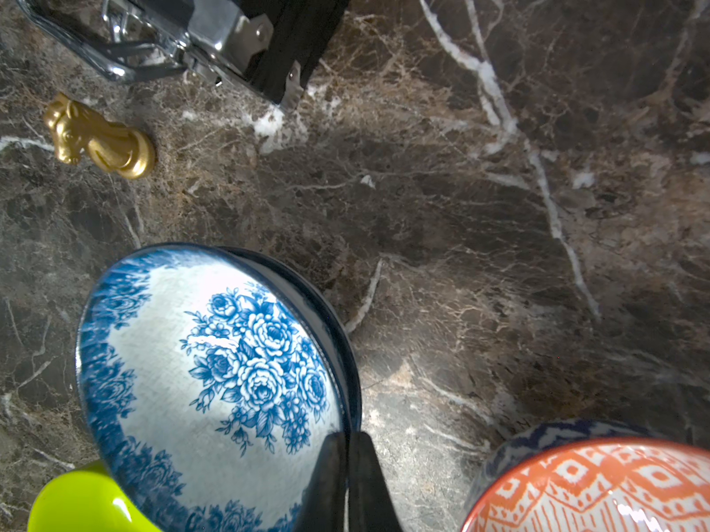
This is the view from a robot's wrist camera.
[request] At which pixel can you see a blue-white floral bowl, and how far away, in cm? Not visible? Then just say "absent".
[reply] (217, 369), 14.9 centimetres
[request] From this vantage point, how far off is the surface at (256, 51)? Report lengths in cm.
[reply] The depth is 12.1 centimetres.
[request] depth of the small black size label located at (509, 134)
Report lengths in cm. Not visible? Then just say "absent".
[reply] absent
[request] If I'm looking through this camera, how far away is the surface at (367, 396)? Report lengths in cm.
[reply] Depth: 17.2 centimetres.
